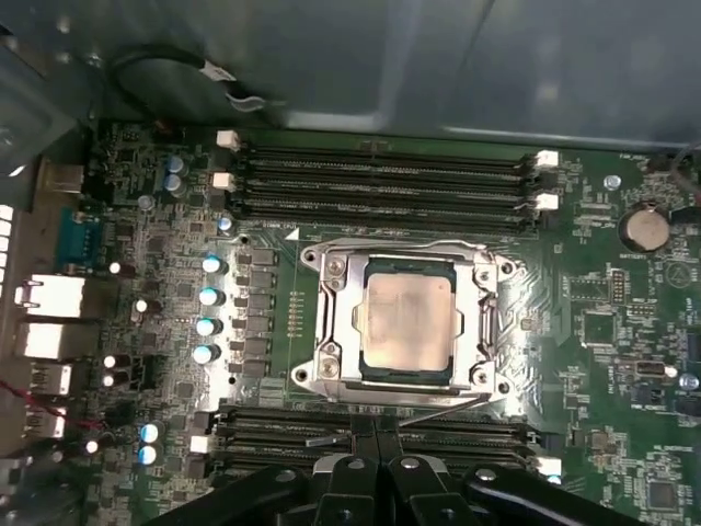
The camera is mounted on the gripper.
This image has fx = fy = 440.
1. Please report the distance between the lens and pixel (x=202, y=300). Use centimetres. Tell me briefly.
The camera sees pixel (x=202, y=300) at a depth of 19.6 centimetres.
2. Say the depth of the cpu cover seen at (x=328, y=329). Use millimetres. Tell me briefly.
The cpu cover seen at (x=328, y=329) appears at a camera distance of 199 millimetres.
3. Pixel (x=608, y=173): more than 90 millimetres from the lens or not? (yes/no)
yes
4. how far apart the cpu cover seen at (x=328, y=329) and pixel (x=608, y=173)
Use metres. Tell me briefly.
The distance of the cpu cover seen at (x=328, y=329) from pixel (x=608, y=173) is about 0.158 metres.
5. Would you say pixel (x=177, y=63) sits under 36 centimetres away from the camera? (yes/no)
yes
